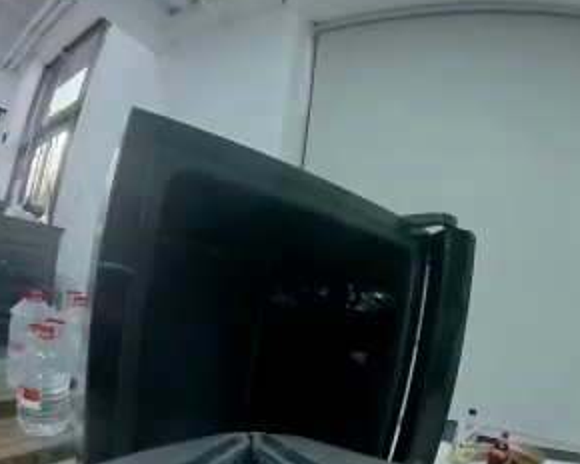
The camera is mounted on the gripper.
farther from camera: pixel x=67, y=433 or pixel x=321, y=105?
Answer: Pixel x=321, y=105.
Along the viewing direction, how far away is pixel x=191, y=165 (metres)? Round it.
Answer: Approx. 0.2 m.
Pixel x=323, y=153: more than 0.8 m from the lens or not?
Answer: Yes.
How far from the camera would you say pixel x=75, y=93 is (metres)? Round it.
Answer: Approx. 4.1 m.
